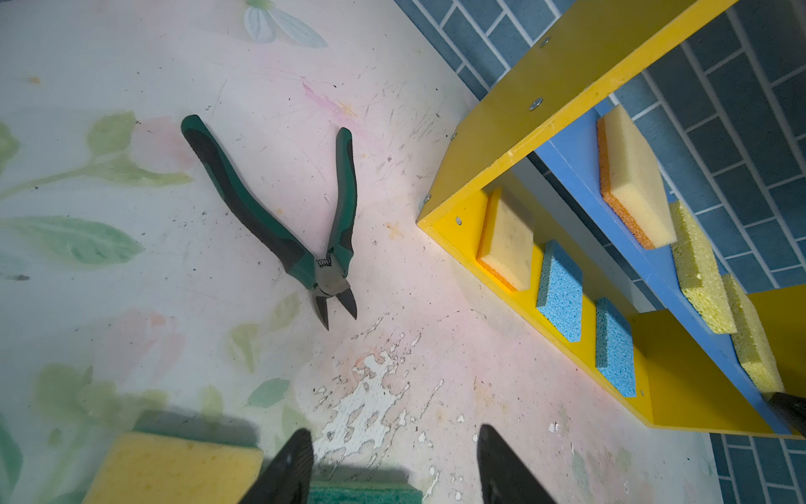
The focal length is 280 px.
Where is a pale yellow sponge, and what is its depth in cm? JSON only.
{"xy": [695, 261], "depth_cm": 27.0}
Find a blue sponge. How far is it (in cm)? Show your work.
Location: (561, 274)
Edges: (558, 330), (561, 247)
Span in the image = sqrt((561 - 558)^2 + (330 - 247)^2) = 83 px
Physical span ≈ 12.2 cm
Distance from the camera = focal length * physical span / span in the image = 280 * 12.2 / 83 = 41.2 cm
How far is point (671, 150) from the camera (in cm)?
45.6
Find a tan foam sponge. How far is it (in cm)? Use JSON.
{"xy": [634, 193], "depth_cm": 21.1}
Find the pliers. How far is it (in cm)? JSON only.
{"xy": [320, 274], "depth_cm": 22.0}
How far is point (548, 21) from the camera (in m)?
0.404
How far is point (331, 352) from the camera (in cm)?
22.2
